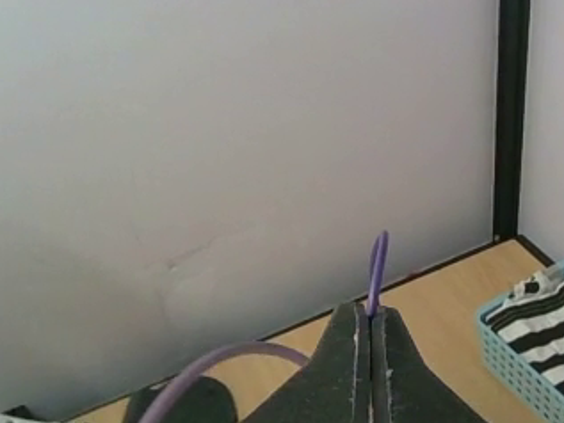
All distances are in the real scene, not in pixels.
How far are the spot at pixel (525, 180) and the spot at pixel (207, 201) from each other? They're about 0.47 metres apart.
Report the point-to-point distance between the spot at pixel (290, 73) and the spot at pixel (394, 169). roughly 0.22 metres
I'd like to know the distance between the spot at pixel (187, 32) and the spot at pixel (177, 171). Around 0.16 metres, point to point.
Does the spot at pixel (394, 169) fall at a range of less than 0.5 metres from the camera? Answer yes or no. No.
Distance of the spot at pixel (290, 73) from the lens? Somewhere near 0.83 metres.
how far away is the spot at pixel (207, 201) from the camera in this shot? About 0.88 metres from the camera.
